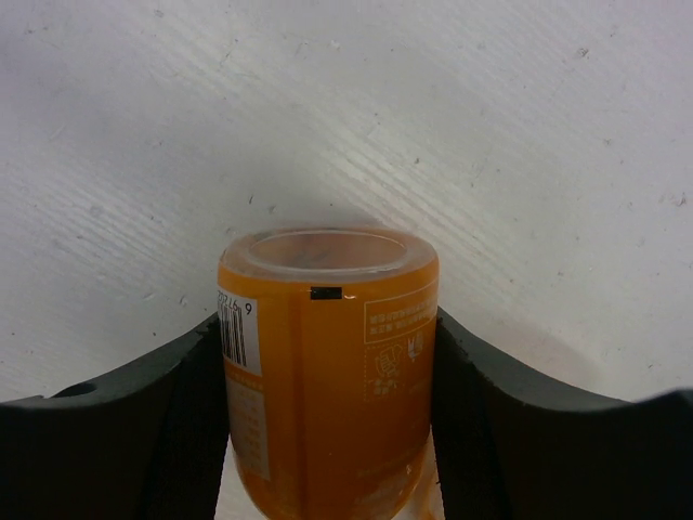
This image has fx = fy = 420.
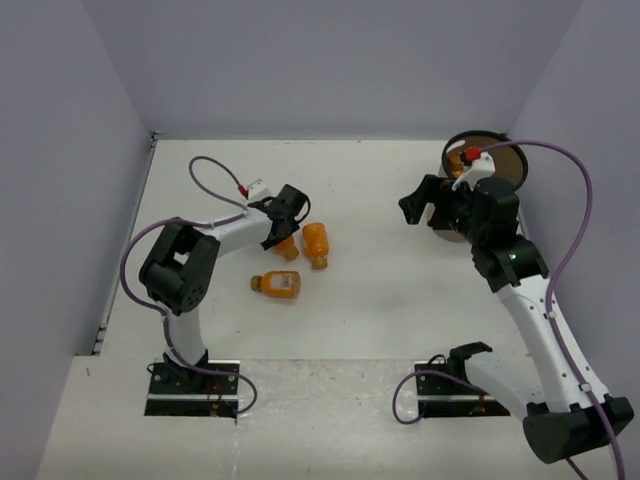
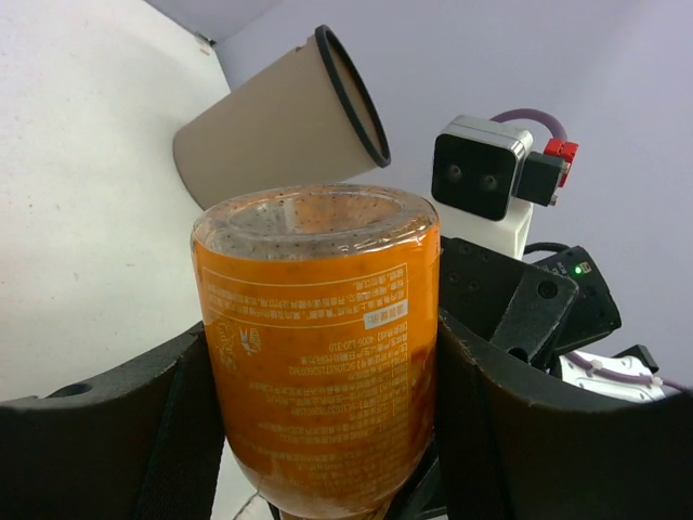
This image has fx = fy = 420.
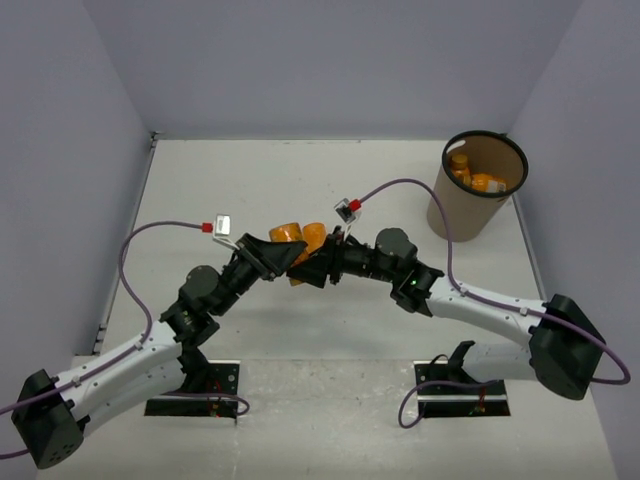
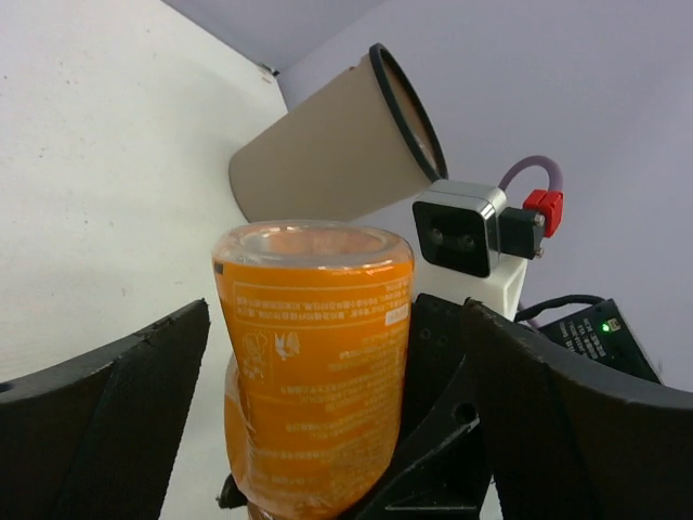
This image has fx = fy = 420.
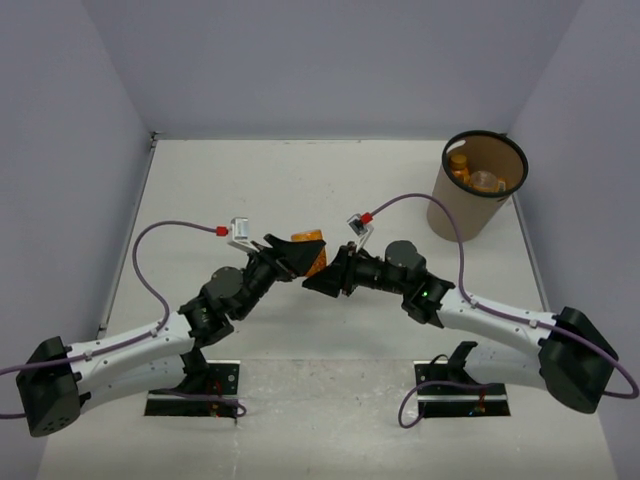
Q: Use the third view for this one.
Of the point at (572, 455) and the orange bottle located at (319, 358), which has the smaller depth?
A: the point at (572, 455)
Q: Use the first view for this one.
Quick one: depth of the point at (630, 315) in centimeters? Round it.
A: 18 cm
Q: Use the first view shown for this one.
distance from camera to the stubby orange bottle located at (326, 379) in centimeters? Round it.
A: 10 cm
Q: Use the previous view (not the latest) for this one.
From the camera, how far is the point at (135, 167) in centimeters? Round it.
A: 43 cm
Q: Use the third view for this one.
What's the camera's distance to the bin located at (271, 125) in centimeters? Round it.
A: 51 cm
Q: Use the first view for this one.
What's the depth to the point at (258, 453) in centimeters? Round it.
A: 11 cm
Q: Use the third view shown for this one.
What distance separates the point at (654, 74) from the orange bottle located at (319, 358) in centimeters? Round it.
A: 81 cm
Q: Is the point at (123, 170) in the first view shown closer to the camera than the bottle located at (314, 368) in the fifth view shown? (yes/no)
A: no
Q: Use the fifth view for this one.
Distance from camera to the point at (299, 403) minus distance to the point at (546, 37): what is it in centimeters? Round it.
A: -58 cm
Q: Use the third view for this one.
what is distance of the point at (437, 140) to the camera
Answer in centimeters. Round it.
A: 21 cm
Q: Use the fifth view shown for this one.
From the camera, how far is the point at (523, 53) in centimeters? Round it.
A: 72 cm
